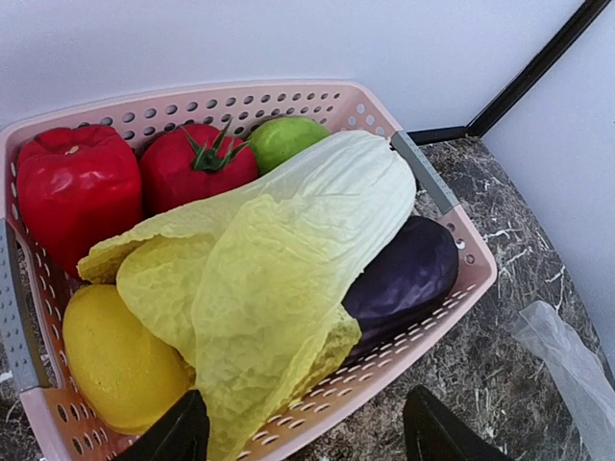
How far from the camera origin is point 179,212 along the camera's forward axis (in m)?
0.129

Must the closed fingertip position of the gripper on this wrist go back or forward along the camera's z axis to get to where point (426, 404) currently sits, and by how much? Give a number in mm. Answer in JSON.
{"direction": "back", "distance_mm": 19}

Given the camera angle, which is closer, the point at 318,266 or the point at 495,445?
the point at 318,266

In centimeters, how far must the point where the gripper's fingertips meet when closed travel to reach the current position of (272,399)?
2.0

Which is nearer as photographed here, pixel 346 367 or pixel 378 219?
pixel 378 219

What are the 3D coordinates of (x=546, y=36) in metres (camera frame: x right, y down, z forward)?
(0.423, -0.333, 0.383)

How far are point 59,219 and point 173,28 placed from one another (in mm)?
121

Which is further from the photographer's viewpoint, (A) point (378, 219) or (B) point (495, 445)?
(B) point (495, 445)

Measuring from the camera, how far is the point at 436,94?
0.393m

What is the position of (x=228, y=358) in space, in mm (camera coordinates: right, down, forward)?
(-23, 41, 100)

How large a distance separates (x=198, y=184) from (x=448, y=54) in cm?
32.1

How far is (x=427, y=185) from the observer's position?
0.252 m

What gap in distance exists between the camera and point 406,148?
0.258 meters

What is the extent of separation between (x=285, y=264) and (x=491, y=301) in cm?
31.0

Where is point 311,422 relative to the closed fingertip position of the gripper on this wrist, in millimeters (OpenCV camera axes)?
(3, 29, 35)

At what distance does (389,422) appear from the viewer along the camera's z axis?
0.219 metres

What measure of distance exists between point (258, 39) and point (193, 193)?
0.112 m

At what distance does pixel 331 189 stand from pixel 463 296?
0.417 ft

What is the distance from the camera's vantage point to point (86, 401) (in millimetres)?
119

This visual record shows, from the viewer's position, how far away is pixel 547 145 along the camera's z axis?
1.610ft

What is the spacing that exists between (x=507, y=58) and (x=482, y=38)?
129mm

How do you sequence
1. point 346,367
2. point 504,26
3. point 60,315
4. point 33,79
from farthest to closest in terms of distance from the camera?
point 504,26, point 346,367, point 60,315, point 33,79

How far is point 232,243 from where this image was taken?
11.6cm

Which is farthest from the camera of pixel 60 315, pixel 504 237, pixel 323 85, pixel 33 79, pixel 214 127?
pixel 504 237

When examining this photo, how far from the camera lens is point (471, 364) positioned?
0.275 m

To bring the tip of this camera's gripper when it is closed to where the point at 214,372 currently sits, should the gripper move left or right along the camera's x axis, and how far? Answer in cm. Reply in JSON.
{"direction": "left", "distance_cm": 2.9}

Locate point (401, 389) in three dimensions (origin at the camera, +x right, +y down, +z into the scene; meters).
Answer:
(0.082, 0.127, 0.236)
